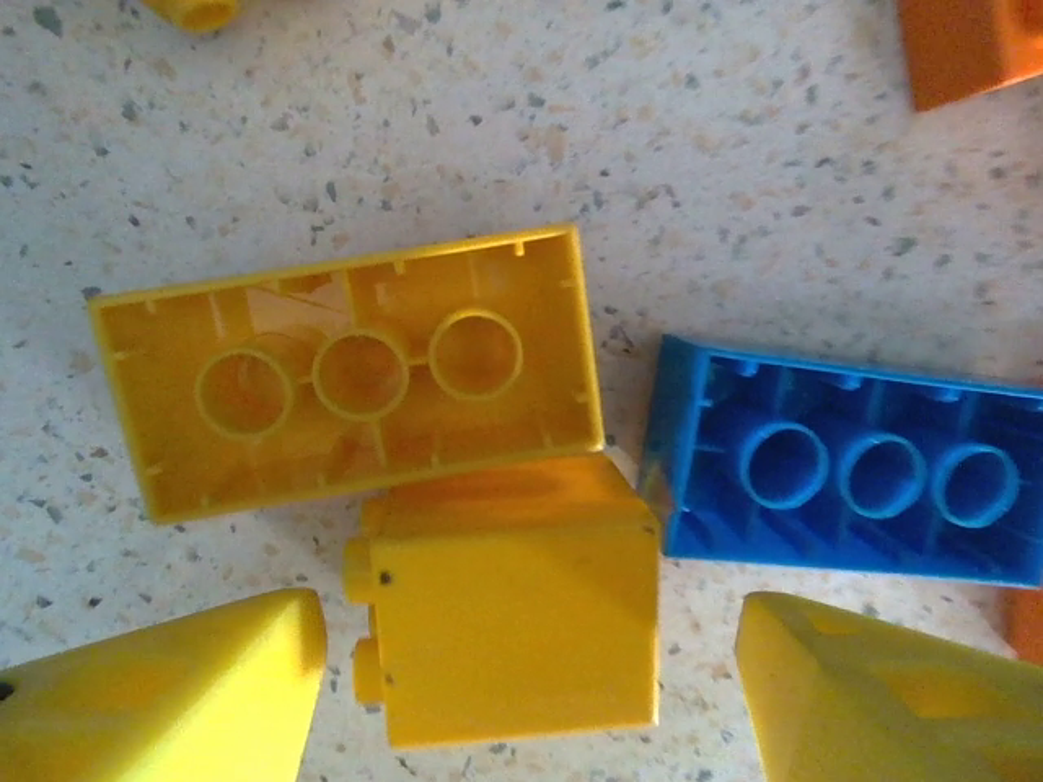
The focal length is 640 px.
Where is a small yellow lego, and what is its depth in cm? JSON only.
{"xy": [509, 611], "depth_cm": 8.4}
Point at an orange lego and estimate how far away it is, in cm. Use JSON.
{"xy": [970, 49], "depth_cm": 9.3}
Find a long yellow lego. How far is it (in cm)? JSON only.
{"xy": [343, 372], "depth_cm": 8.8}
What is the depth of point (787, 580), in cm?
12.4
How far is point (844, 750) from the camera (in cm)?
6.5
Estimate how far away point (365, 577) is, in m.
0.083
